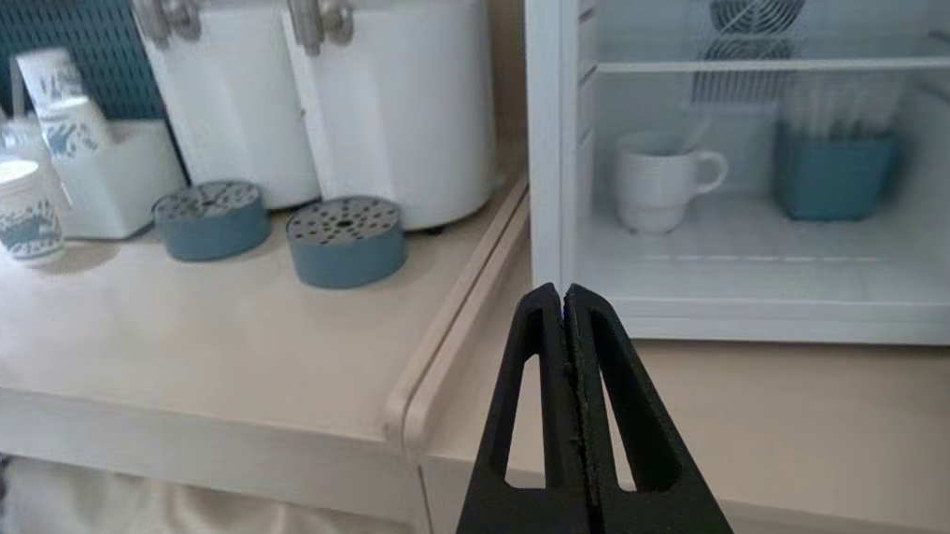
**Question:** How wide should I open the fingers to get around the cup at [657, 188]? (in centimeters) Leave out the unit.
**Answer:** 9.0

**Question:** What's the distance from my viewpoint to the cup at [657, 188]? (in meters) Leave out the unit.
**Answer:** 0.516

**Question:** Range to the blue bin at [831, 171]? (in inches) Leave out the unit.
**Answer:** 20.4

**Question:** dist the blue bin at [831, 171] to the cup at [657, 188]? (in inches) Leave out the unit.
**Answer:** 6.0

